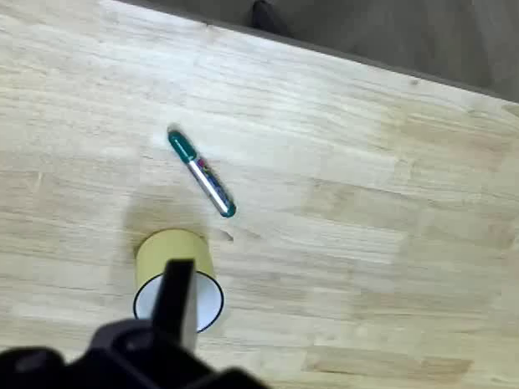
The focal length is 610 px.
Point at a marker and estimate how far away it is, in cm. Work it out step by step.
Location: (200, 169)
Edge pixels: (170, 128), (233, 215)
Size in the image = √((233 - 170)² + (215 - 128)²) = 107 px
Actual size ≈ 12.1 cm
Distance = focal length · actual size / size in the image = 610 · 12.1 / 107 = 69.0 cm
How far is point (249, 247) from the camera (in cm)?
73.5
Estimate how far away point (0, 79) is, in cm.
57.4
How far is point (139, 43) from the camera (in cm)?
57.9
